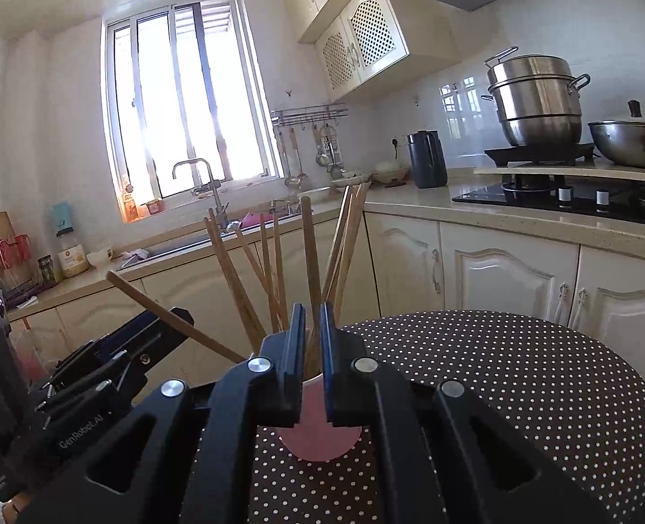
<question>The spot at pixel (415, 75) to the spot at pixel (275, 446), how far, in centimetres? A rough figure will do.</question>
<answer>~143 centimeters</answer>
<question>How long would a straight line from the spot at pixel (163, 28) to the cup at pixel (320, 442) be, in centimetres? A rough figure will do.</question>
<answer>~205 centimeters</answer>
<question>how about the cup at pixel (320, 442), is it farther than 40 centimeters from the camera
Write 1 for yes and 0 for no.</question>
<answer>0</answer>
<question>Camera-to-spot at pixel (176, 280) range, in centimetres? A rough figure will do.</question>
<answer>~85 centimeters</answer>
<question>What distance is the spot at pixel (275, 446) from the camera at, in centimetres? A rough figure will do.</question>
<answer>~23 centimeters</answer>
